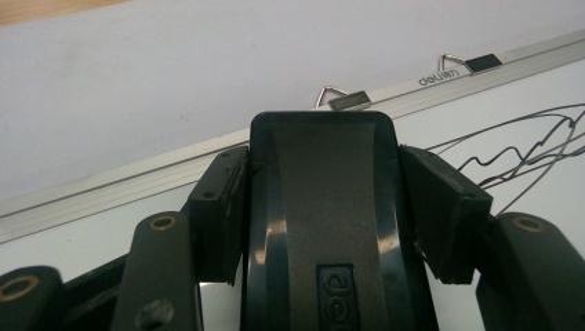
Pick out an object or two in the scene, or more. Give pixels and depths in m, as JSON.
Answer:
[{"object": "black eraser", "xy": [324, 207], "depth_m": 0.082}]

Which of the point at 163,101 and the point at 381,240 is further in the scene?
the point at 163,101

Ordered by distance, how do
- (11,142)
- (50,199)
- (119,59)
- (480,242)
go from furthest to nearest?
(119,59), (11,142), (50,199), (480,242)

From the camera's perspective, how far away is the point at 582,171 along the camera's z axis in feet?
0.435

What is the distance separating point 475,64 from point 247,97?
11.7 centimetres

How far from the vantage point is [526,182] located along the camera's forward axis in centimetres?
12.8

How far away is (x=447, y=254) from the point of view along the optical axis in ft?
0.233

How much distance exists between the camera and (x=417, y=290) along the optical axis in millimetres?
72

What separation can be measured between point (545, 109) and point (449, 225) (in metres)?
0.121

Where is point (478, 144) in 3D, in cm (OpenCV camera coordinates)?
(8.4, -1.0, 13.5)

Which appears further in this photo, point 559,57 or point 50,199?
point 559,57

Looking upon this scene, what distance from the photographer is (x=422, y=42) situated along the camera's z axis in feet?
0.587

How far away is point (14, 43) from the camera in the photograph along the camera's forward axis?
0.179 metres

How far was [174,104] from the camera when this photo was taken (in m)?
0.156

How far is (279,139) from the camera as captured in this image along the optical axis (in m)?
0.093

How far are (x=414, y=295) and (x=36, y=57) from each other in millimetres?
226

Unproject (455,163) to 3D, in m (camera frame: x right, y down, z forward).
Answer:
(0.071, -0.001, 0.130)

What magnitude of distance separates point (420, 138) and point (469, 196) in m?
0.072
